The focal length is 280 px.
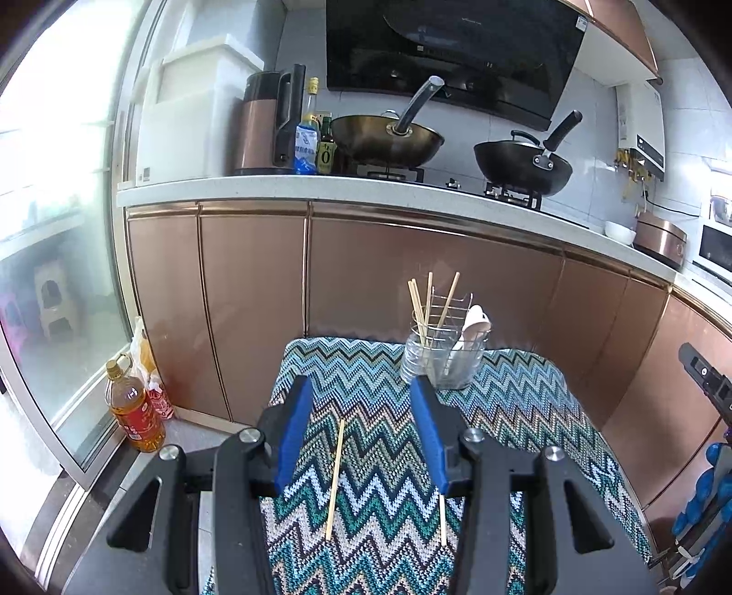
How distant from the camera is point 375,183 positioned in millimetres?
483

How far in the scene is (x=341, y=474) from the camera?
32.1cm

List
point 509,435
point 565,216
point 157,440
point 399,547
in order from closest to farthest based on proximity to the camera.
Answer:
point 399,547 → point 509,435 → point 157,440 → point 565,216

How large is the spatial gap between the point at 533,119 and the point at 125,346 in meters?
1.830

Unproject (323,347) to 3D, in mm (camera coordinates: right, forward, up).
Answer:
(-82, 581, -82)

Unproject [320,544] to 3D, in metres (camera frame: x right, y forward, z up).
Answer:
(-0.047, 0.225, -0.260)

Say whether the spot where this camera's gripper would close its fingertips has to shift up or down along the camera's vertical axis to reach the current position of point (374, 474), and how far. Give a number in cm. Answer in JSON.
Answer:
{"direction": "down", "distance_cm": 18.5}

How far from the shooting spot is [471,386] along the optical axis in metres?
0.502

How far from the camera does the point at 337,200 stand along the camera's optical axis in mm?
505

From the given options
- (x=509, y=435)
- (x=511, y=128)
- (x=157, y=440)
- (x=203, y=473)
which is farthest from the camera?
(x=511, y=128)

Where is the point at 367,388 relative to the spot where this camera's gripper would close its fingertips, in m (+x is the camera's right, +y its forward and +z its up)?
(0.009, 0.349, -0.106)

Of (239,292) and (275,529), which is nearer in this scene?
(275,529)

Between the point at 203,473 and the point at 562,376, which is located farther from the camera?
the point at 562,376

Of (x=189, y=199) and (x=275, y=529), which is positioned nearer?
(x=275, y=529)

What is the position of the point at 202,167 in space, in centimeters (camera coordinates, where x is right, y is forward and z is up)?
(-34.4, 47.8, 30.3)

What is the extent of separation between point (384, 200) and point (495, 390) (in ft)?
1.370

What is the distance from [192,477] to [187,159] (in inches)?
25.58

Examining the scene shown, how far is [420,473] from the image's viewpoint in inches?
12.95

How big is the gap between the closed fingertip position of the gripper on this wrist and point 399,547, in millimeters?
256

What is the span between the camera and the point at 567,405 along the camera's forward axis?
436mm

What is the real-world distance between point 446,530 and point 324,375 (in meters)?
0.337

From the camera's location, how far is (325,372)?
0.511 metres

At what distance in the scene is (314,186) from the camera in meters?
0.490

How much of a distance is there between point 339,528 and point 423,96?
690 millimetres

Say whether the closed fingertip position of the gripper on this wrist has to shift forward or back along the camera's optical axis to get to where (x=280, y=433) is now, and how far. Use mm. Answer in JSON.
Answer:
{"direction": "back", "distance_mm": 49}

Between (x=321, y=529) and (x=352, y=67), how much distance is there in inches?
47.87

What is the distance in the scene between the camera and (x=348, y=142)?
0.653 meters
